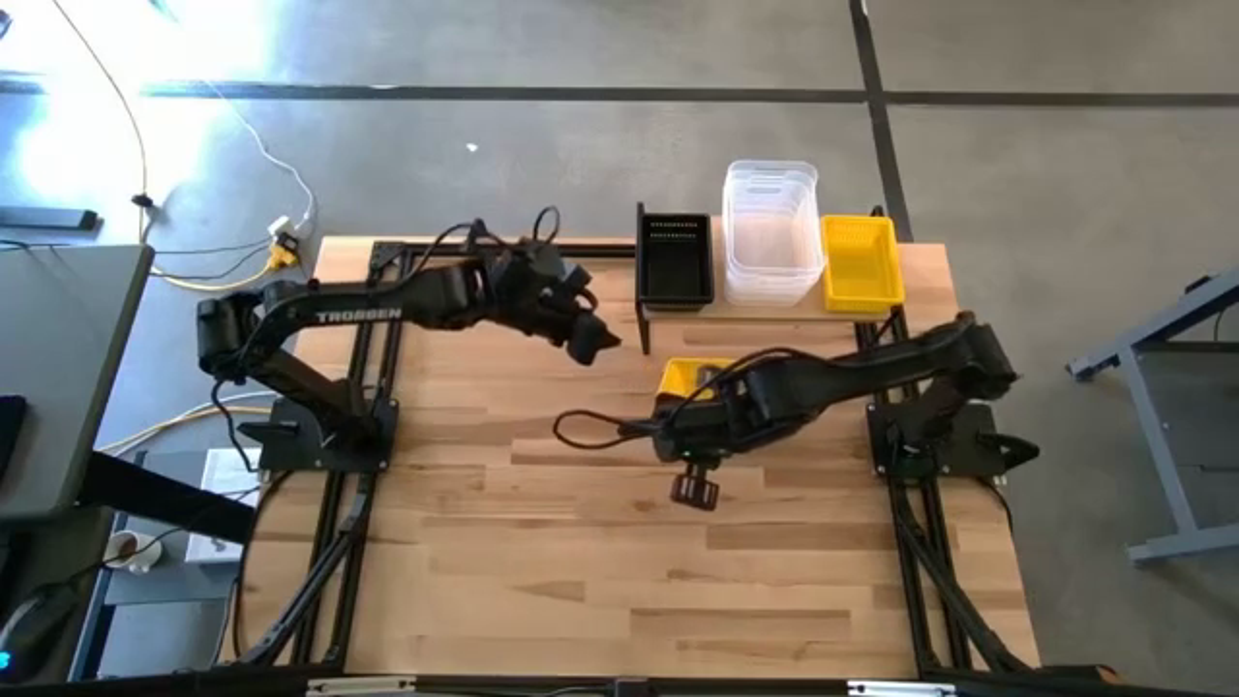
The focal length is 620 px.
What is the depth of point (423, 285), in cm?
74.2
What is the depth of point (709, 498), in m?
0.74
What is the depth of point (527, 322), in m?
0.82
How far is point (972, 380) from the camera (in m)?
0.64
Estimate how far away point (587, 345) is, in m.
0.80
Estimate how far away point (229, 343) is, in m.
0.67
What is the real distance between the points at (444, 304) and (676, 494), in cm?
35.7
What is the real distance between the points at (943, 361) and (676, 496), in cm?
32.4
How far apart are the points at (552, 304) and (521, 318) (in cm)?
4.8
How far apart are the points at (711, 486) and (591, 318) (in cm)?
25.9
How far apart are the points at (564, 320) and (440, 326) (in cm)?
16.6
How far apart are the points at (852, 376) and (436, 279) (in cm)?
48.8
